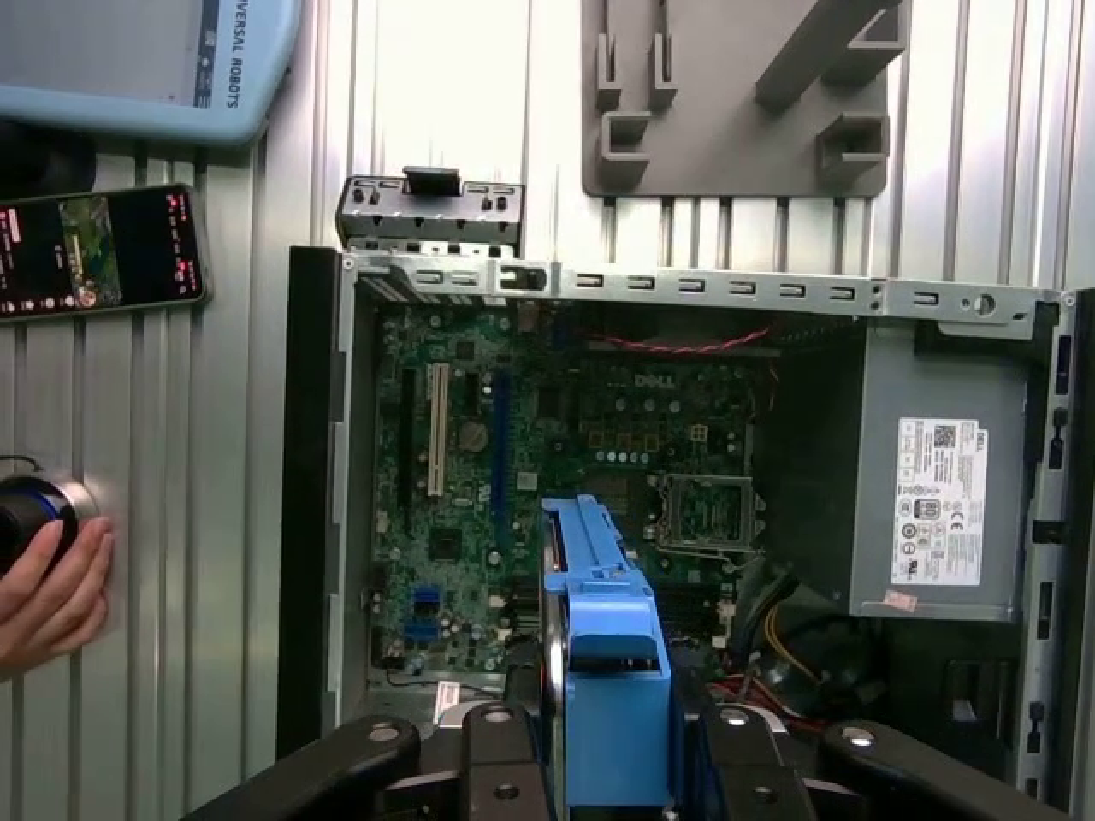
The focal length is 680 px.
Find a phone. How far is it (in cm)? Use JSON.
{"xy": [115, 248], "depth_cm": 44.4}
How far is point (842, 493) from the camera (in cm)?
32.8
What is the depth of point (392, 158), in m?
0.46
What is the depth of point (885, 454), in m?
0.31
